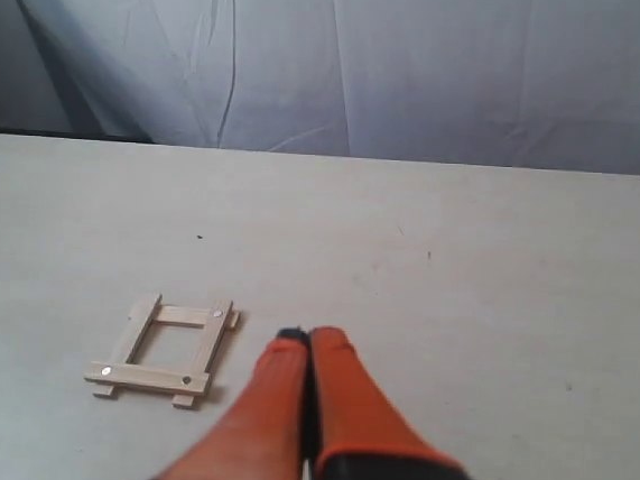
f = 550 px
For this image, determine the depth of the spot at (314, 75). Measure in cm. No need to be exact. 81 cm.
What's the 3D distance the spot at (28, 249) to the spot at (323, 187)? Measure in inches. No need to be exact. 14 in.
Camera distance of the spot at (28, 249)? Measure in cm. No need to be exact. 66 cm.
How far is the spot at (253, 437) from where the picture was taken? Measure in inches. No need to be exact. 3 in.
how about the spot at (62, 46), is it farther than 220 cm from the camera No.
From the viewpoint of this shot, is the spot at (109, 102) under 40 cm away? No.
